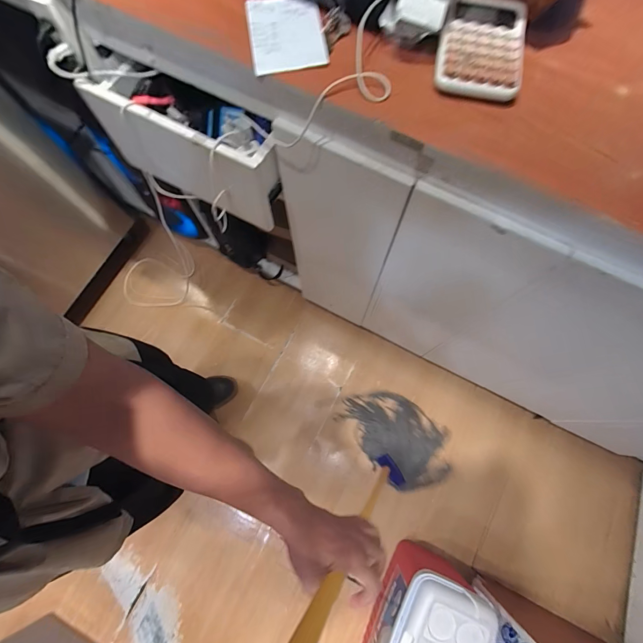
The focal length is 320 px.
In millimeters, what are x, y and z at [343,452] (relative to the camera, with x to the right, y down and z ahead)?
(86, 496, 1158)

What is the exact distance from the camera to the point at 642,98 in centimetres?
45.0

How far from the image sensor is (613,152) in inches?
16.09

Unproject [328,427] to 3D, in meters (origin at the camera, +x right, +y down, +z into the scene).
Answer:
(0.033, 0.411, 1.193)

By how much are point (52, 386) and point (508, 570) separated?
1.43m

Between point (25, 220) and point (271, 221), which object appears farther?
point (25, 220)

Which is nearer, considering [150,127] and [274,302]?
[150,127]

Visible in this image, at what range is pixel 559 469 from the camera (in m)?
1.12

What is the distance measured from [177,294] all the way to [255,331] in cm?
35.9

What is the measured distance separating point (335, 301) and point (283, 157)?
0.56 meters

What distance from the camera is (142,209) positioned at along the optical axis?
4.304 feet

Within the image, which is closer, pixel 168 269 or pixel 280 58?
pixel 280 58

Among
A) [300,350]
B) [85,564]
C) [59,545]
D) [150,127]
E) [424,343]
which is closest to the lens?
[59,545]

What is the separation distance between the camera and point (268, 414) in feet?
4.02

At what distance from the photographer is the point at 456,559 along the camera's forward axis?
1.03 m

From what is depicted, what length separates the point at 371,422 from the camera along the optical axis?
117.3 centimetres

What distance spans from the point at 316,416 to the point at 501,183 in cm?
100.1

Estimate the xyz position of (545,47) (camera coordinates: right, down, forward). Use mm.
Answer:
(332, -402, 471)

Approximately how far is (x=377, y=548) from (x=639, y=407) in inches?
30.65

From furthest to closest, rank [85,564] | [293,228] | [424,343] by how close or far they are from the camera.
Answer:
[424,343], [293,228], [85,564]

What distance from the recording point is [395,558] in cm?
100.8

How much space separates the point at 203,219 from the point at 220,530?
108.5 centimetres

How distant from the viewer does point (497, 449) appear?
3.793 ft
